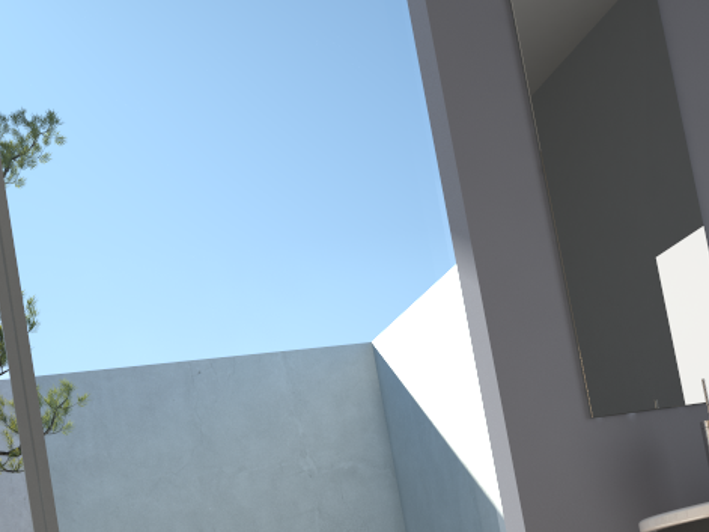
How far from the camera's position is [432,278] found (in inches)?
111

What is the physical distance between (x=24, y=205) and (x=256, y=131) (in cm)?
48

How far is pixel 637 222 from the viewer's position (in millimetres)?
2831

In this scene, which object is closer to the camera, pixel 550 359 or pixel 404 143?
pixel 550 359

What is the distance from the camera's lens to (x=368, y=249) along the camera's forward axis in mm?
2789

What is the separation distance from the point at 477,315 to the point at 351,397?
1.00 feet

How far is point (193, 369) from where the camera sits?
8.59 ft

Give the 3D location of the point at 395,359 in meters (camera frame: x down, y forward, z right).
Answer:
(0.19, 2.73, 0.08)

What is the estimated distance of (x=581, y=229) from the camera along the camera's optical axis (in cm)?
279

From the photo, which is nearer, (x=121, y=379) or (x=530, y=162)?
(x=121, y=379)

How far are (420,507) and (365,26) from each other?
3.36ft

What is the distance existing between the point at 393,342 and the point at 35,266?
699mm

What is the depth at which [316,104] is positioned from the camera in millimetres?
2856

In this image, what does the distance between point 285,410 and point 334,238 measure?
1.23 feet

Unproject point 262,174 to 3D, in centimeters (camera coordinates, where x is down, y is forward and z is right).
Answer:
(-18, 278, -18)

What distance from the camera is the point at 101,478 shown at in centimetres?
251

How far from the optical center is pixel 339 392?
268 cm

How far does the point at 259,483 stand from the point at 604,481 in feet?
2.27

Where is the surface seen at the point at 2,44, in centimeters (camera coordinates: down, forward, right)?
(-41, 272, -66)

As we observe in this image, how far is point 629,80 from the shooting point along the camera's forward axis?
2929 millimetres

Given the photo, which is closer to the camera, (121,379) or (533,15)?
(121,379)
